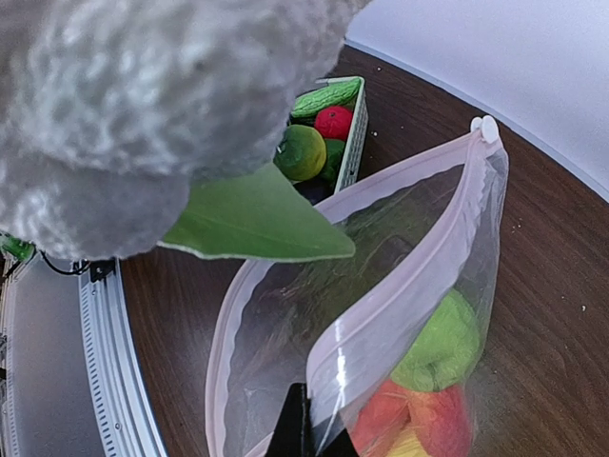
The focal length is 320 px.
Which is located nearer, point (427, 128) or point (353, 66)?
point (427, 128)

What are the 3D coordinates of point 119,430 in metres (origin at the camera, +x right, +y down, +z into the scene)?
(-0.290, 0.312, 0.365)

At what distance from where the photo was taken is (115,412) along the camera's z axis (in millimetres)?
384

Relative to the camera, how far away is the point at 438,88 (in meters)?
0.539

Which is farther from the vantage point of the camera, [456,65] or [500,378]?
[456,65]

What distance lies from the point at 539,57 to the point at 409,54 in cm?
31.6

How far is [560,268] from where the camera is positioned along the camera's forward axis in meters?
0.310

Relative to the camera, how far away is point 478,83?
482 mm

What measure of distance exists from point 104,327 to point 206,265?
0.240 meters

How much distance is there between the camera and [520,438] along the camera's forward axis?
0.768 ft

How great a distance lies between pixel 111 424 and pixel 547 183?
0.748m

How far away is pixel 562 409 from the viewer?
230mm

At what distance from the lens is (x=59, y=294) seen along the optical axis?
577 millimetres

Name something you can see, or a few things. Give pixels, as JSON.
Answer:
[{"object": "cauliflower", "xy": [143, 105]}]

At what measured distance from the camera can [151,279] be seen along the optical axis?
506mm

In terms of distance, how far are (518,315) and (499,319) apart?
2.5cm

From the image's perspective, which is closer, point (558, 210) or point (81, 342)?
point (558, 210)

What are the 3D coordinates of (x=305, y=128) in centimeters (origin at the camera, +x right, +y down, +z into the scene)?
(-0.4, -12.4, 39.5)
